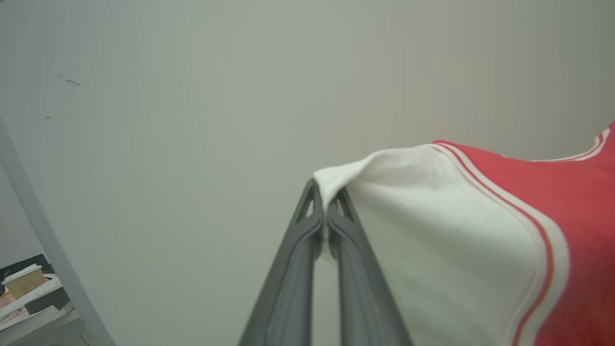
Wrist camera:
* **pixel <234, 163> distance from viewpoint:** 330 millimetres.
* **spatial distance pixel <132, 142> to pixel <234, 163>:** 149 millimetres.
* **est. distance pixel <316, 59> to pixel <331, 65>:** 20 millimetres.
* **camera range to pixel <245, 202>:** 336 millimetres.
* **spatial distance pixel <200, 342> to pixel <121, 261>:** 161 millimetres.
